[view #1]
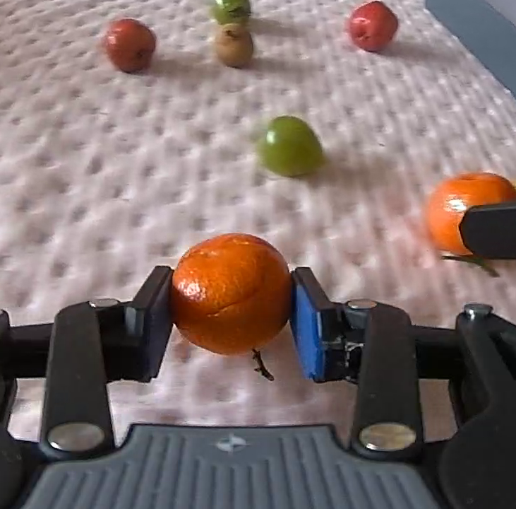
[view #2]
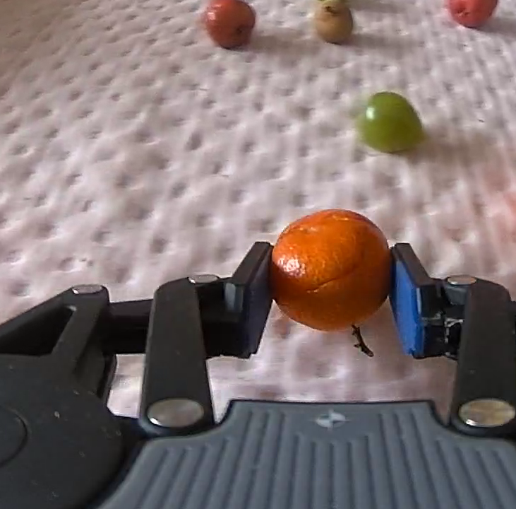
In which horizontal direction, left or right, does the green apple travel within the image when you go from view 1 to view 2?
right

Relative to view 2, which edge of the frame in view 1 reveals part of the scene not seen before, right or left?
right

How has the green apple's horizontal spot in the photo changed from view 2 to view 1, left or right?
left

